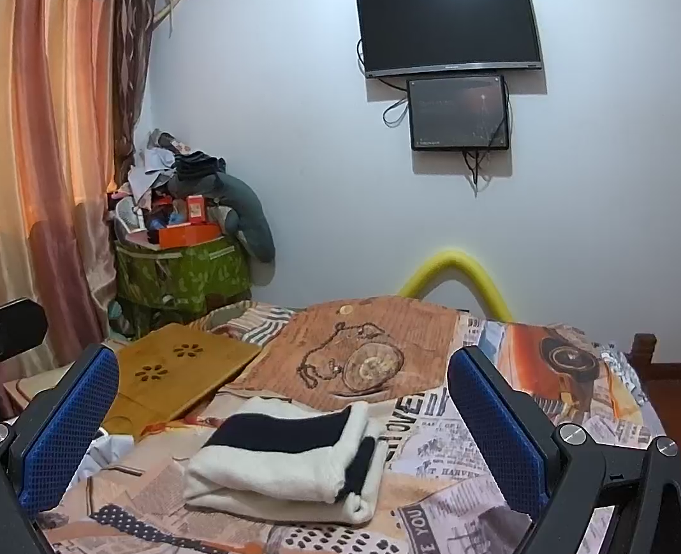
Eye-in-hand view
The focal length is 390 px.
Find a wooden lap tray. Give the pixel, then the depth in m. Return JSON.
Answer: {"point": [171, 373], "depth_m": 0.85}
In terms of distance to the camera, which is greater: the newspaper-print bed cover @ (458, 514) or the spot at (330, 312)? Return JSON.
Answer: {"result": "spot at (330, 312)"}
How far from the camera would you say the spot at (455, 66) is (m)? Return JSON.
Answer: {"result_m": 1.33}
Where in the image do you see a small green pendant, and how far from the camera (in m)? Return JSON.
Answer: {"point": null, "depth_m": null}
